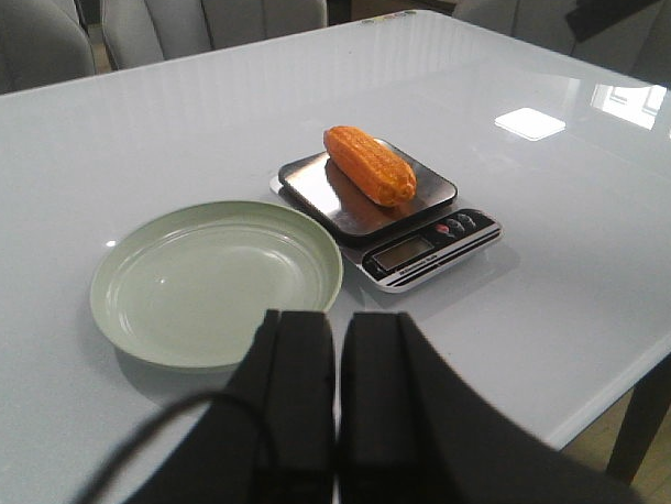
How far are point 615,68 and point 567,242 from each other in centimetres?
70.3

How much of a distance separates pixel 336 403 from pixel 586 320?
0.934 ft

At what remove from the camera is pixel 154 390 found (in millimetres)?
383

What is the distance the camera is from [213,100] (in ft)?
2.49

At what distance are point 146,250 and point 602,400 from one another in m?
0.38

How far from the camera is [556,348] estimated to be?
16.31 inches

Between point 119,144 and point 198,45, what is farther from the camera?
point 198,45

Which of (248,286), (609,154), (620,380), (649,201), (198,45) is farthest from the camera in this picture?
(198,45)

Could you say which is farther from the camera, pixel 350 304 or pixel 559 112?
pixel 559 112

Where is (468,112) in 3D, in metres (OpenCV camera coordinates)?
(0.182, -0.191, 0.733)

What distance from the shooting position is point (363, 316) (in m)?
0.11

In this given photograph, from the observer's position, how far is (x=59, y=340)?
0.42 metres

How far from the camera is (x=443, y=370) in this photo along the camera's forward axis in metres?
0.09

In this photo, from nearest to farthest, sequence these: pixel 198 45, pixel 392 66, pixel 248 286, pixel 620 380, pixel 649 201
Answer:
pixel 620 380
pixel 248 286
pixel 649 201
pixel 392 66
pixel 198 45

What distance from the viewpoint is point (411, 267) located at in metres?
0.45

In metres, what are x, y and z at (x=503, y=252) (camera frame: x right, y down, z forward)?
(0.156, 0.000, 0.501)

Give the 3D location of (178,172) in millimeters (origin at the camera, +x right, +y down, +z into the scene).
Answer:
(-177, -90, 609)

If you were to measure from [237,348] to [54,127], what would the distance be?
0.47 m

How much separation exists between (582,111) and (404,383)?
0.75 metres

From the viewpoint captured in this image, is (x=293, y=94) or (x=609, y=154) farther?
(x=293, y=94)

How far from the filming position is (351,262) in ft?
1.48

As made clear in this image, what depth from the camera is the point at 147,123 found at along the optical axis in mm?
703
